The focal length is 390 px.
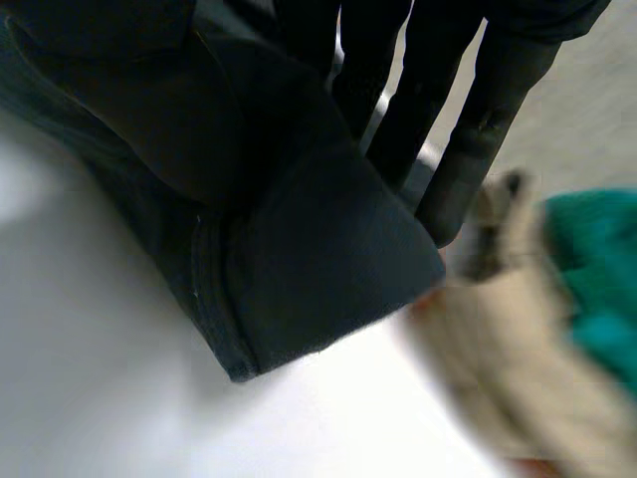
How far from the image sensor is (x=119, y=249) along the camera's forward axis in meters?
0.154

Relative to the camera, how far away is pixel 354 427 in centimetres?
19.0

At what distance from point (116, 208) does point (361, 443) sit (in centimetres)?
15.4

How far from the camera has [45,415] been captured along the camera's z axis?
0.368 ft

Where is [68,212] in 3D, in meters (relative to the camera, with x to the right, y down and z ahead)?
(-0.094, -0.009, 0.149)

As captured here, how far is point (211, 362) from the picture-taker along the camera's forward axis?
0.514 feet

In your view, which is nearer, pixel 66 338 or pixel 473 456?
pixel 66 338

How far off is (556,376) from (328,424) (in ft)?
0.404

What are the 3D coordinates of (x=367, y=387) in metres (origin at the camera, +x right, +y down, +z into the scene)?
(0.028, 0.082, 0.212)

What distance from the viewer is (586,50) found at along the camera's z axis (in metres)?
0.522

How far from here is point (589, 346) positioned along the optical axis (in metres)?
0.203

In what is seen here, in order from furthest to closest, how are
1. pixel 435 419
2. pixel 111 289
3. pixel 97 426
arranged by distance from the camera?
pixel 435 419 > pixel 111 289 > pixel 97 426

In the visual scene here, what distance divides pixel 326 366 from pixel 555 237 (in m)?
0.176

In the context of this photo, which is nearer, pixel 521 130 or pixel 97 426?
pixel 97 426

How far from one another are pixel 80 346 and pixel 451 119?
61.1cm

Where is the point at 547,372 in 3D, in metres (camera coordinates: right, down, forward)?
(0.123, 0.072, 0.205)

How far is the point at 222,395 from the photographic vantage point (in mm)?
152

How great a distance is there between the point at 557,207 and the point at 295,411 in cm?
22.7

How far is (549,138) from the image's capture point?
578 millimetres

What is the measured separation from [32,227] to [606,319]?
26.6cm

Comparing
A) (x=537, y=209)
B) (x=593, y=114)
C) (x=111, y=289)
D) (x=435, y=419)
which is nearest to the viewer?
(x=111, y=289)

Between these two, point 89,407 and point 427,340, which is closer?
point 89,407

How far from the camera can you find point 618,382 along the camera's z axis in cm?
19.9
